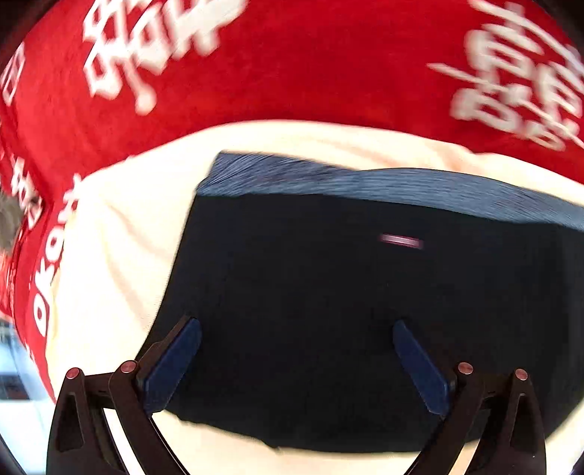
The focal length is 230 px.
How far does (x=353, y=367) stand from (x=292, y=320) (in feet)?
0.171

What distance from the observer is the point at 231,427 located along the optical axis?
0.112 meters

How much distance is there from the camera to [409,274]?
147mm

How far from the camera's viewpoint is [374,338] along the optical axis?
131 millimetres

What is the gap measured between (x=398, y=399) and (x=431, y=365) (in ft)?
0.203

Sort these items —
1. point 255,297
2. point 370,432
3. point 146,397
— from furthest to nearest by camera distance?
1. point 255,297
2. point 370,432
3. point 146,397

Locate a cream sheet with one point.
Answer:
(117,236)

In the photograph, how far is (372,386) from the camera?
115 millimetres

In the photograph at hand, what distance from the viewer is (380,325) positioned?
5.27 inches

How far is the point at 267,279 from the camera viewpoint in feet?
0.547

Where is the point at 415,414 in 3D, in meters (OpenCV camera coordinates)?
(0.078, 0.111, 0.096)

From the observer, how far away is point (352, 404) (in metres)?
0.113

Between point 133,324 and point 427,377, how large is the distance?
259mm

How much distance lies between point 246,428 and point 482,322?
0.186m

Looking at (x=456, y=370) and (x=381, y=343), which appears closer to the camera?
(x=456, y=370)

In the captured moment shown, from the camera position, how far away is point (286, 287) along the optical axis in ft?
0.522

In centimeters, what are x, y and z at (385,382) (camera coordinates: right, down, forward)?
(5.9, 9.1, 11.4)

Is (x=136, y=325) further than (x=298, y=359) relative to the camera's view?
Yes
